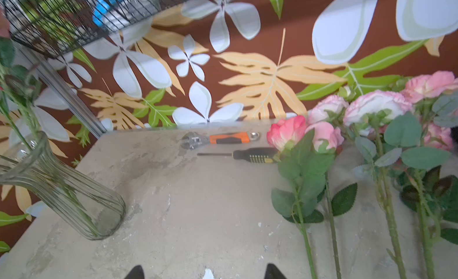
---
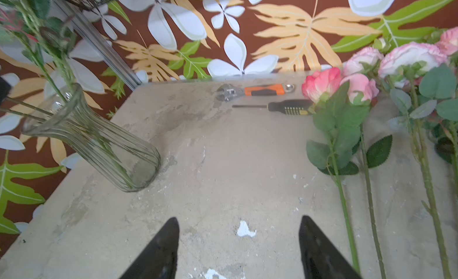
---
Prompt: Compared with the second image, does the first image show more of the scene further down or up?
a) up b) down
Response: a

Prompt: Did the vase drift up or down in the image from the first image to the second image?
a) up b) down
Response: a

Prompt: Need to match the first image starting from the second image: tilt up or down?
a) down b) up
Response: b

